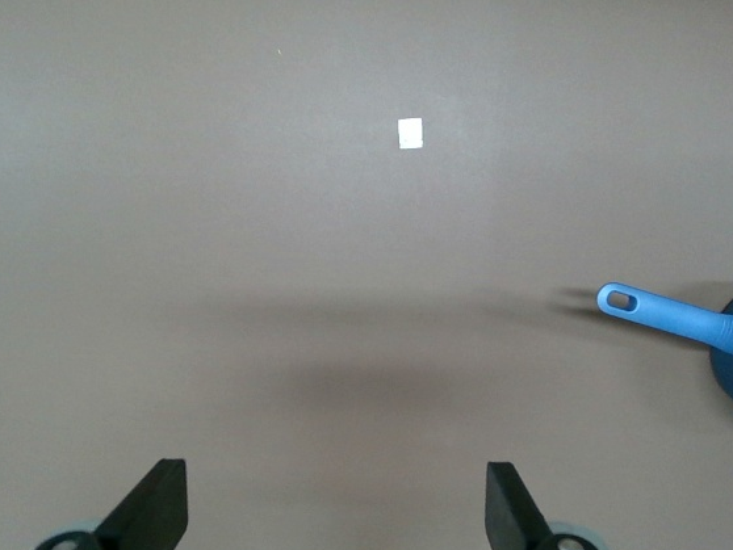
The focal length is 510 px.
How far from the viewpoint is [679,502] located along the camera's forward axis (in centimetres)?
58.3

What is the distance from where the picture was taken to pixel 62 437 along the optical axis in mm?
603

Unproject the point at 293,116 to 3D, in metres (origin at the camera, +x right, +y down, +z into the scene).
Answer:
(-0.077, -0.168, 0.539)

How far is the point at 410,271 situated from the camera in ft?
1.830

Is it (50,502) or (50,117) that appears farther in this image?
(50,502)

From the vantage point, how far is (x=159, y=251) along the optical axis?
0.566m

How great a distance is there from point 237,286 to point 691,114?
1.694 feet

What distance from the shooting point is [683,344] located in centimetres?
55.8

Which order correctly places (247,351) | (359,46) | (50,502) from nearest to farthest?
(359,46), (247,351), (50,502)

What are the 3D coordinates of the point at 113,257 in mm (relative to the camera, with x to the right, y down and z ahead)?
(-283, -19, 569)

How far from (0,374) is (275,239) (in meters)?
0.367

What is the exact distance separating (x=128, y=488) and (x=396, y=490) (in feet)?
1.058

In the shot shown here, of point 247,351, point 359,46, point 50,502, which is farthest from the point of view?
point 50,502

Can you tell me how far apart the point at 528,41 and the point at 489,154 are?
11.9 cm

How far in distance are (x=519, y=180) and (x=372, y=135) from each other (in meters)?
0.163

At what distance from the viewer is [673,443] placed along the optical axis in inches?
22.57

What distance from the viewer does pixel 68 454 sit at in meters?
0.606

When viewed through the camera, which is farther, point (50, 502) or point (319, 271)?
point (50, 502)

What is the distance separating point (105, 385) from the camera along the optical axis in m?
0.592

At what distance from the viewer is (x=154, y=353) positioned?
584 millimetres

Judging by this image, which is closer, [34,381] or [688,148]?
[688,148]

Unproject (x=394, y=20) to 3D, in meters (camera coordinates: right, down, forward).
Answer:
(0.029, -0.261, 0.521)

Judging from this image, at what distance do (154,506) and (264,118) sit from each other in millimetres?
473
